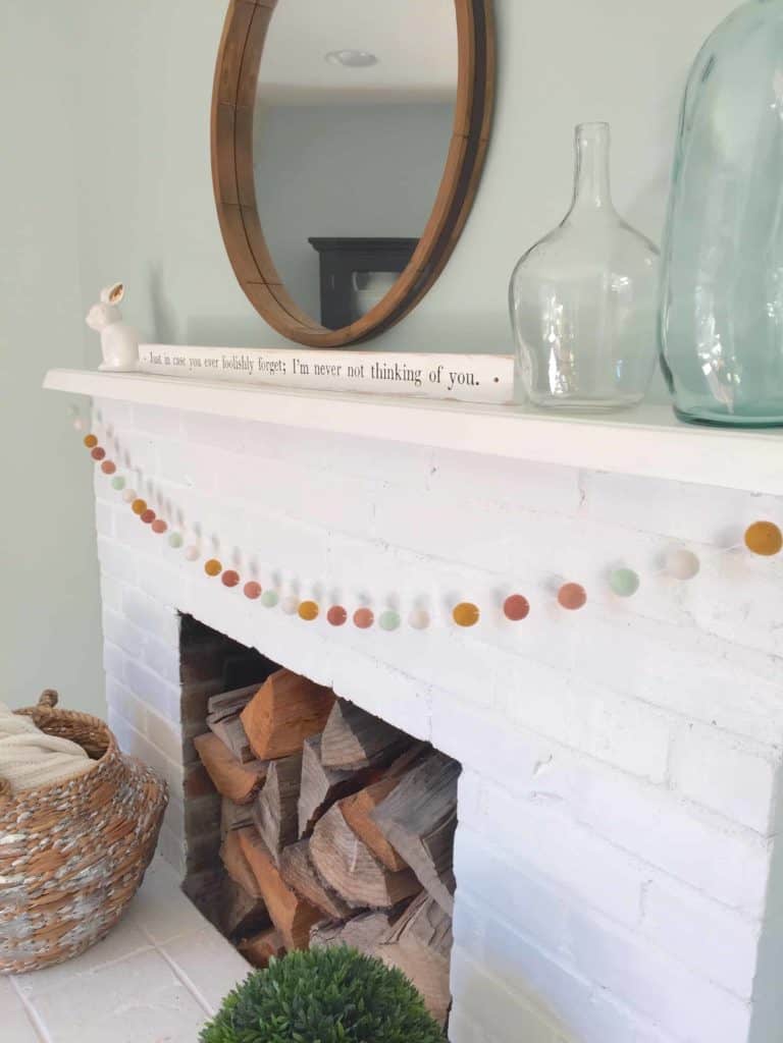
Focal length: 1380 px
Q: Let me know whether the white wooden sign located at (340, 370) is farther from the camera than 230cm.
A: No.
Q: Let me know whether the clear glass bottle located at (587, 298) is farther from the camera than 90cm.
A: Yes.
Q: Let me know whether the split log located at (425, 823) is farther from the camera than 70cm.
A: Yes.
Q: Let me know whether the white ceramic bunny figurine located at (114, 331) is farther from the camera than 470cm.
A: No.
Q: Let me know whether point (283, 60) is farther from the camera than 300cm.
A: No.
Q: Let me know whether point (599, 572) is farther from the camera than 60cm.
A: Yes.
